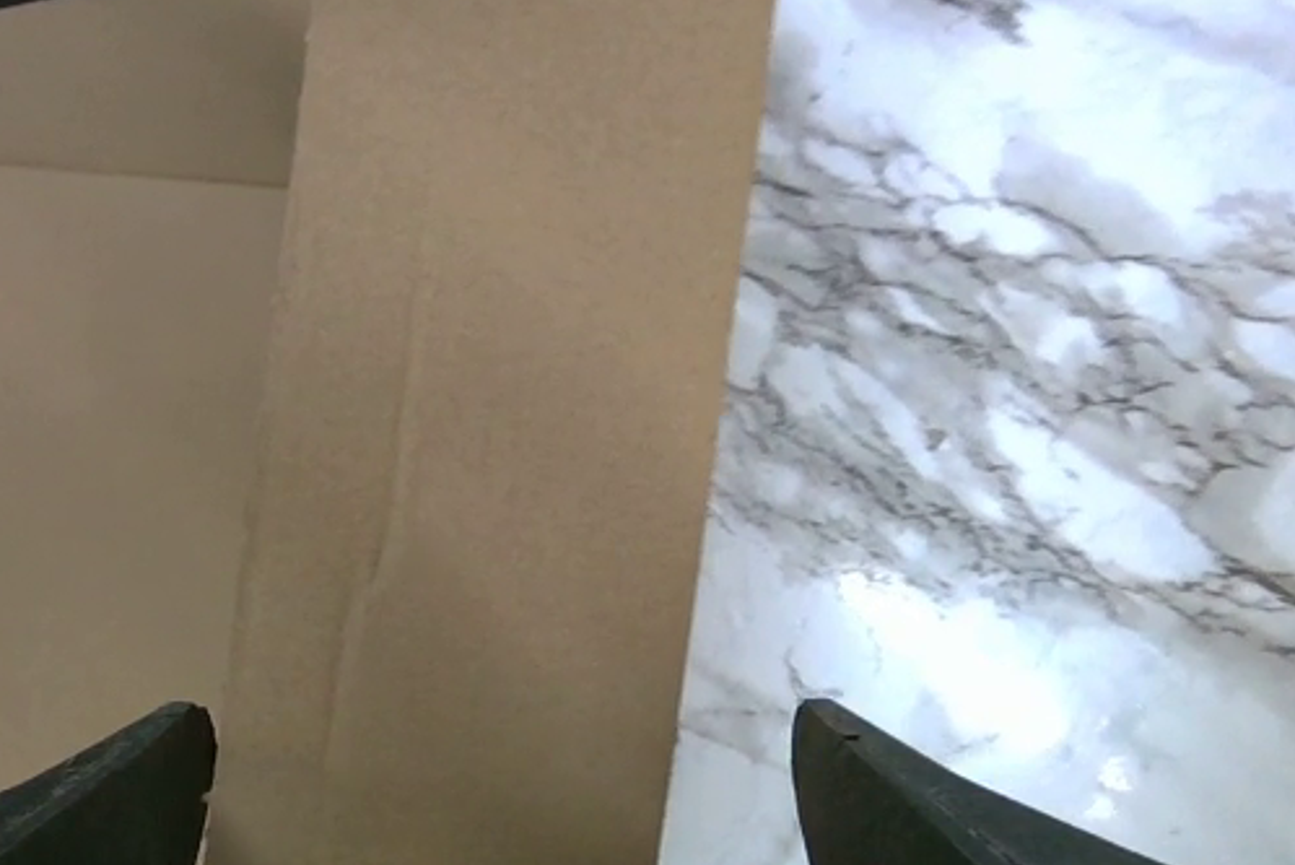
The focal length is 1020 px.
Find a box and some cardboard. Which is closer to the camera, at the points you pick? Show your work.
Box: at (84, 424), depth ≈ 33.4 cm
Cardboard: at (528, 141), depth ≈ 13.2 cm
Compare the depths: 13.2 < 33.4
Closer: cardboard
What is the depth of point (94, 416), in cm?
33.3
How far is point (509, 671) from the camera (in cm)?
13.5
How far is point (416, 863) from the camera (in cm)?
13.7
